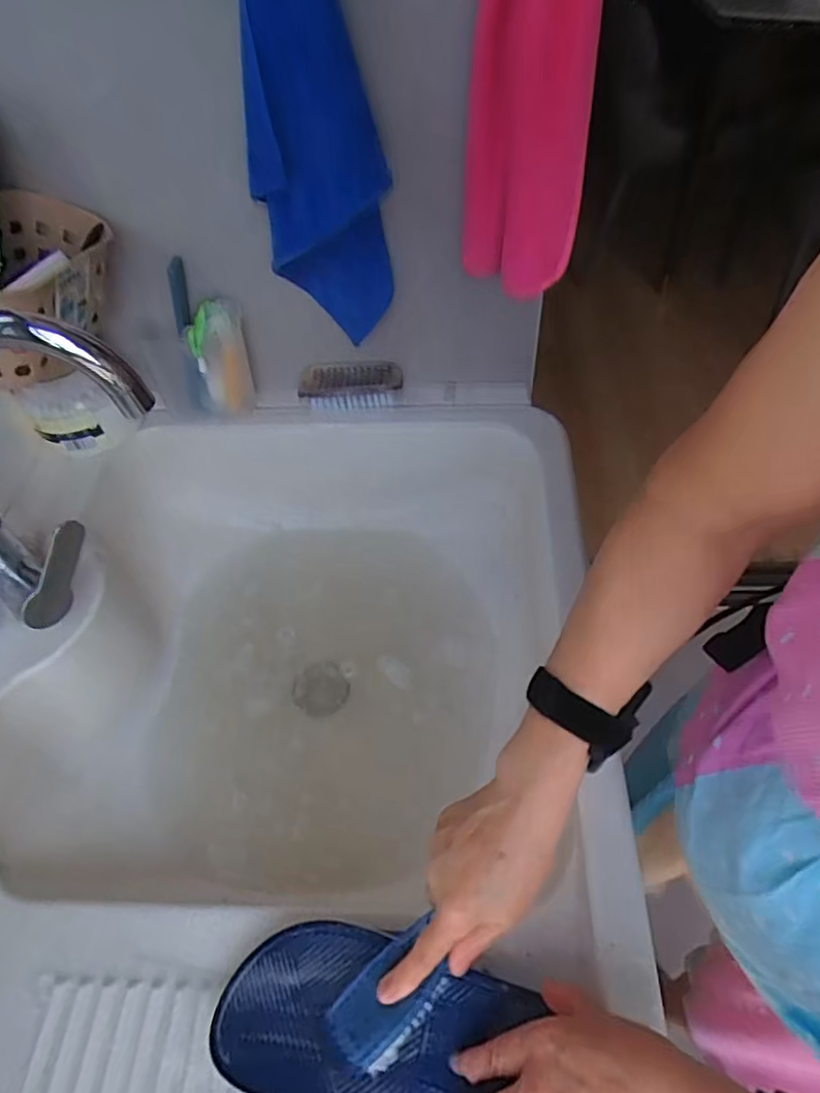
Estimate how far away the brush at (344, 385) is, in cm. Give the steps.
Edges: (298, 389), (403, 382)
True size across the view ≈ 13.2 cm
Apparent size = sqrt((403 - 298)^2 + (389 - 382)^2) = 105 px
Focal length ≈ 630 px
Distance from the camera = focal length * true size / apparent size = 630 * 13.2 / 105 = 79.2 cm
